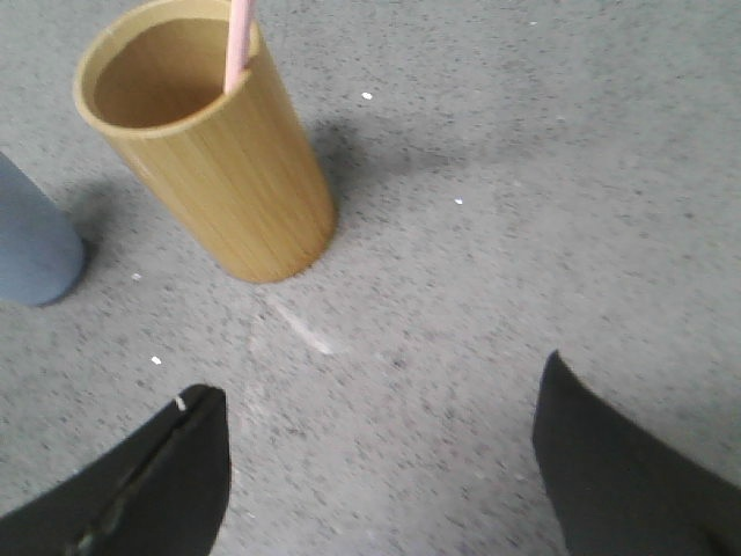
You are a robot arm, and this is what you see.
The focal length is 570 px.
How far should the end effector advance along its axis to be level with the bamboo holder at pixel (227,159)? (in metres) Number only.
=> 0.141
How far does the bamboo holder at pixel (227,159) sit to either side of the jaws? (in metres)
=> left by 0.062
